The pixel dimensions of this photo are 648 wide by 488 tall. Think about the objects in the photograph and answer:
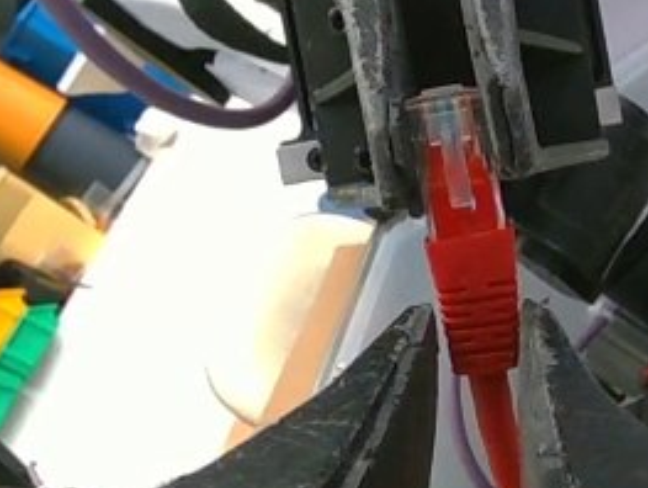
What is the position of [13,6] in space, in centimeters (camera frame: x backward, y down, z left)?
(-268.3, -62.2, 79.5)

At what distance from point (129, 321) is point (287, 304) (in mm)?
857

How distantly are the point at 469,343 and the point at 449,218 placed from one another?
19mm

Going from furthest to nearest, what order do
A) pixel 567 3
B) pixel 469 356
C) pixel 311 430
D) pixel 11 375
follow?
pixel 11 375, pixel 567 3, pixel 469 356, pixel 311 430

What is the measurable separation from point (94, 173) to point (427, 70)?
2.612 m

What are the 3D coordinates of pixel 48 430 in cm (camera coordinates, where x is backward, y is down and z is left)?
(-222.0, 39.4, 57.4)

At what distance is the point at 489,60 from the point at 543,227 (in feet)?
0.947

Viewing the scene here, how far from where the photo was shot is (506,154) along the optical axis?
137 millimetres

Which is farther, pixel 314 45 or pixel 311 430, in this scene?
pixel 314 45

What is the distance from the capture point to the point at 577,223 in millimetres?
419

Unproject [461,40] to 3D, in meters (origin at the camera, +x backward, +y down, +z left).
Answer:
(-0.210, -0.045, -0.030)

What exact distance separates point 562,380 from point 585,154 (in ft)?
0.321

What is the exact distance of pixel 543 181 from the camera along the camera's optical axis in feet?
1.385

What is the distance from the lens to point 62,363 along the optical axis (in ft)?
7.531

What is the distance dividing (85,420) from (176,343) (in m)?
0.238

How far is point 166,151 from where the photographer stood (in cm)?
267.5

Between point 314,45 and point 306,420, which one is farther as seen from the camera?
point 314,45

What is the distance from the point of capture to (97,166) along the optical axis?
2.743m

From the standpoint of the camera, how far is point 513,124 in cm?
13.6

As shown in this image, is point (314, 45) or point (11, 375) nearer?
point (314, 45)

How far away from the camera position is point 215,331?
5.262 ft

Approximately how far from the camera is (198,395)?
6.417ft

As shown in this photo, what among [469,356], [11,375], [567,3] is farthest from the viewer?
[11,375]
